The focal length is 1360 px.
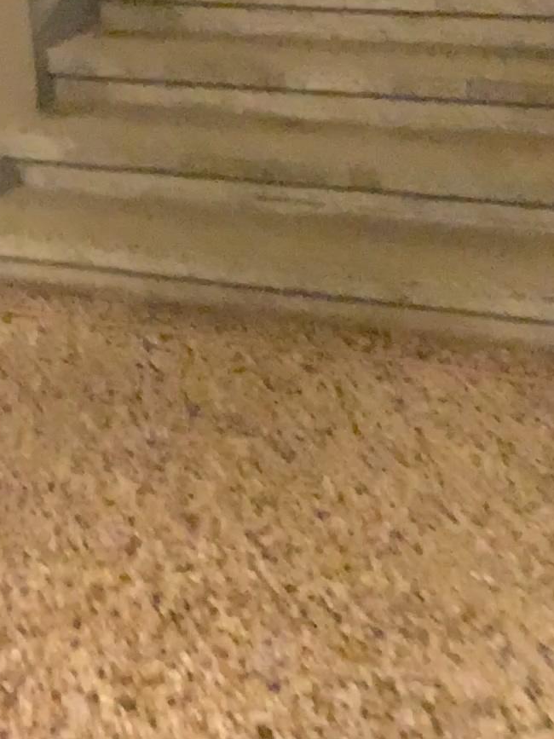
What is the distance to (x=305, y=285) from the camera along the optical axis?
3264 millimetres

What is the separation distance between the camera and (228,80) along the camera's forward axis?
388cm

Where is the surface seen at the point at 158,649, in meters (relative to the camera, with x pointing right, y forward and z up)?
(-0.19, 2.20, -0.44)

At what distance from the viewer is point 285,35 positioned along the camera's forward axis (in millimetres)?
3946

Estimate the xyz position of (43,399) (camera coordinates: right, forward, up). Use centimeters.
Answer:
(-51, 300, -7)

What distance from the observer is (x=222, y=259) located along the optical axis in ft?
11.0

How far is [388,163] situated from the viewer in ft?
11.6

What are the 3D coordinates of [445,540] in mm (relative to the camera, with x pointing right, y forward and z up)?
(301, 2457, -303)

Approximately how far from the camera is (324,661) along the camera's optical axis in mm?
2163

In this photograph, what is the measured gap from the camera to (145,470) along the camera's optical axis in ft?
8.90

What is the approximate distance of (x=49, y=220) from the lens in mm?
3585

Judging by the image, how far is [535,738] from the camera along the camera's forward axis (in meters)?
1.99
